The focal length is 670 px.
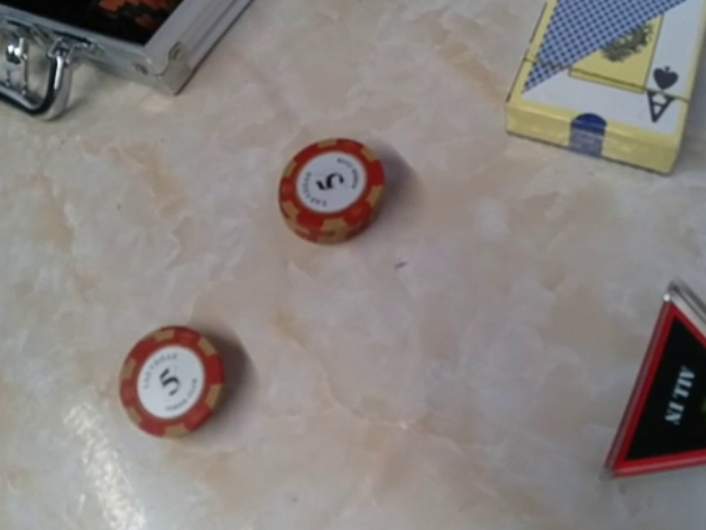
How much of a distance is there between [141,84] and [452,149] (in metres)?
0.16

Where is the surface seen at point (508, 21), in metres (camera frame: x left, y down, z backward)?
(-0.069, -0.108, -0.282)

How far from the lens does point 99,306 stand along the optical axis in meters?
0.27

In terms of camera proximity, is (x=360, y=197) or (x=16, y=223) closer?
(x=360, y=197)

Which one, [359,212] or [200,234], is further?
[200,234]

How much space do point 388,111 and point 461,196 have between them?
0.05m

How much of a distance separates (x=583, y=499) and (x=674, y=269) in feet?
0.28

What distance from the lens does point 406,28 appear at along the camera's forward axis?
11.54 inches

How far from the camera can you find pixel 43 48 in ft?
1.09

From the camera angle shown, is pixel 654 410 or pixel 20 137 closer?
pixel 654 410

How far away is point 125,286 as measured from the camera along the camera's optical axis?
0.876ft

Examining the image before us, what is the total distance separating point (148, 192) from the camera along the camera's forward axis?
0.937ft

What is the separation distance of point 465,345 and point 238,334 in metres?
0.08

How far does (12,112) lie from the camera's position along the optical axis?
1.091ft

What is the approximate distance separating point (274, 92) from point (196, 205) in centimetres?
6.4

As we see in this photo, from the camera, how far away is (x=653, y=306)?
0.710ft

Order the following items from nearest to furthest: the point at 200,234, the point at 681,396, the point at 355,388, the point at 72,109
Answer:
the point at 681,396 → the point at 355,388 → the point at 200,234 → the point at 72,109

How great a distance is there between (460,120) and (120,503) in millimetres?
198

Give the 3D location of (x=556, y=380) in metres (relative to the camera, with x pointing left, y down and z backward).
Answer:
(-0.067, 0.038, -0.214)

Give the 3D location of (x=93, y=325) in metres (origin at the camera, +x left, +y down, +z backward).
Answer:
(0.107, 0.025, -0.263)

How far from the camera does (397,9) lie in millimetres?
300

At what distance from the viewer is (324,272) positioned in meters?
0.25

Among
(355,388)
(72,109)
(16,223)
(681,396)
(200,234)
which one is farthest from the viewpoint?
(72,109)
